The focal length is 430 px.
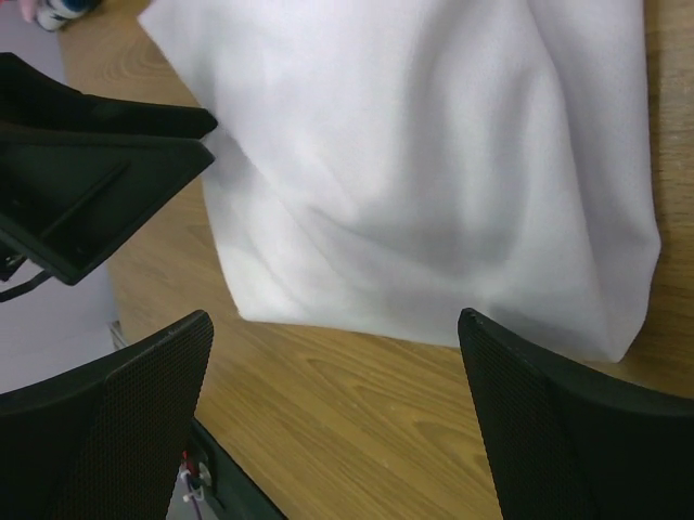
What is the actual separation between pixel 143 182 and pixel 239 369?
0.731 feet

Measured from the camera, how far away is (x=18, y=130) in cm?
16.6

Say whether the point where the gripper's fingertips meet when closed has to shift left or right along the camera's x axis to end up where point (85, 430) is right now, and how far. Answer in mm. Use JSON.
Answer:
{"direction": "left", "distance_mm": 43}

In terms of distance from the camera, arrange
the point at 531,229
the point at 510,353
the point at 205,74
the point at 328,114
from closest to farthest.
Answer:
the point at 510,353, the point at 531,229, the point at 328,114, the point at 205,74

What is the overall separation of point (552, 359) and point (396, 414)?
14.8 centimetres

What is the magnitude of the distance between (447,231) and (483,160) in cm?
2.7

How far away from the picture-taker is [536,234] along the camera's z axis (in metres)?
0.124

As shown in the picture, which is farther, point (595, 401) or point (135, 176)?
point (135, 176)

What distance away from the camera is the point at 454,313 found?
0.158m

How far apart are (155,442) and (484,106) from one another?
12.5 centimetres

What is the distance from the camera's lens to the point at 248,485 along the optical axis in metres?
0.422

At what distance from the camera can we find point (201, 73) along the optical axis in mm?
231

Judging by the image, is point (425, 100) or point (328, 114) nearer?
point (425, 100)

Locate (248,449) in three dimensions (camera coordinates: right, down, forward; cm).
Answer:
(-9.6, 17.8, 40.2)

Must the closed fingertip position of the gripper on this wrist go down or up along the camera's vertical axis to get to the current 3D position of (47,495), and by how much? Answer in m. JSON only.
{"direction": "down", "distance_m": 0.019}

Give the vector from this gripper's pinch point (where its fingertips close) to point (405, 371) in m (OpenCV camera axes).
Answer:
(0.034, 0.036, 0.067)

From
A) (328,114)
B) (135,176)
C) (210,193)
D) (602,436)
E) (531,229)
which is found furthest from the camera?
(210,193)

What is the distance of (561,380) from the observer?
0.083 metres

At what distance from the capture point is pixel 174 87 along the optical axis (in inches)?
13.07

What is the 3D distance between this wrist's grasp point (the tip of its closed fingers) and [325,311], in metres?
0.051

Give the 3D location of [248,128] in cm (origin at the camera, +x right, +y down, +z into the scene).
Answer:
(-4.9, -6.5, 20.5)

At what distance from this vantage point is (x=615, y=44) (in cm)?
11.2

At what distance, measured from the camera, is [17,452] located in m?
0.063

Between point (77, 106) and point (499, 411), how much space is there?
27.9 centimetres

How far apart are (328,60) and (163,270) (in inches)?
14.62

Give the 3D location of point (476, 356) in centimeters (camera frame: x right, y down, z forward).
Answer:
(3.8, 2.8, 12.7)

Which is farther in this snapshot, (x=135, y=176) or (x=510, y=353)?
(x=135, y=176)
